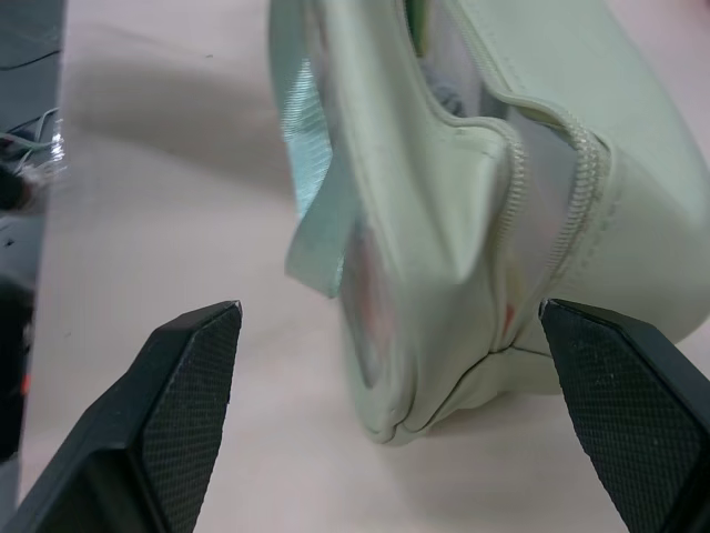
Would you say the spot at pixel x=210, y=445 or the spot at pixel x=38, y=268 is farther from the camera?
spot at pixel x=38, y=268
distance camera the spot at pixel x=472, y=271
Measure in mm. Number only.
85
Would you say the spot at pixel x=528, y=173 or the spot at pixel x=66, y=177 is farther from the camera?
spot at pixel x=66, y=177
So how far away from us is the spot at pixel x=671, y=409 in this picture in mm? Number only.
63
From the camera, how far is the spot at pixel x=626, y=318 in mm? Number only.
80
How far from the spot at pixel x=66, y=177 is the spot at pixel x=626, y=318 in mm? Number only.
319
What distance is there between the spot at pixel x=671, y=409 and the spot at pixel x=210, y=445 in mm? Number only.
75
